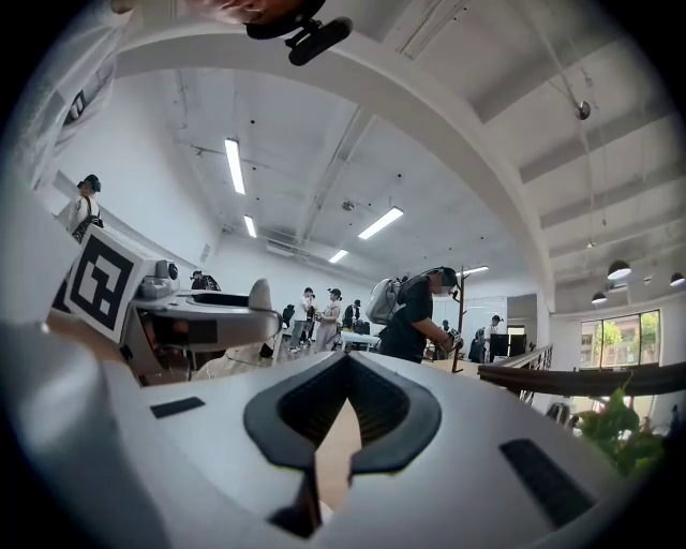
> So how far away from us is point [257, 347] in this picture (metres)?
It's 3.425 m away.
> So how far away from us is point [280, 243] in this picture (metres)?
It's about 5.637 m away.
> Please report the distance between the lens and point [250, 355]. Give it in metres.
2.816 m.
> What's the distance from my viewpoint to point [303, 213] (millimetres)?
Somewhere near 4285 mm.
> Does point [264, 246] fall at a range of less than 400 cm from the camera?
No
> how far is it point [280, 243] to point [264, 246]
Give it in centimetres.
approx 75.2 cm
